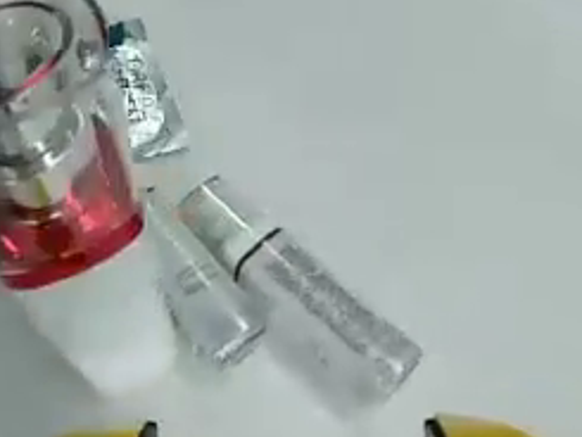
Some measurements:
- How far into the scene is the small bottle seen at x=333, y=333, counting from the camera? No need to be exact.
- approximately 8 in
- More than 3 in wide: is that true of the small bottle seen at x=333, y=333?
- no
